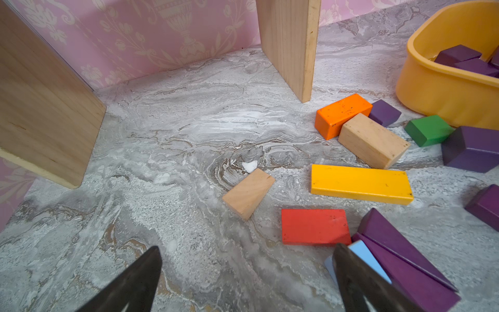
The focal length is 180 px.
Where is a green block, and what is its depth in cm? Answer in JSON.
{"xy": [428, 129], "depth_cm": 19.7}
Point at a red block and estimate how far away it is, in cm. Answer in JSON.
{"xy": [314, 226], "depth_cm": 16.5}
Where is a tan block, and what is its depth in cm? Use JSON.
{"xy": [372, 140], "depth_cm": 18.7}
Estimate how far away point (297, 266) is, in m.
0.164
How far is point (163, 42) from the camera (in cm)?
42.8
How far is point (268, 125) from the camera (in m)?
0.269
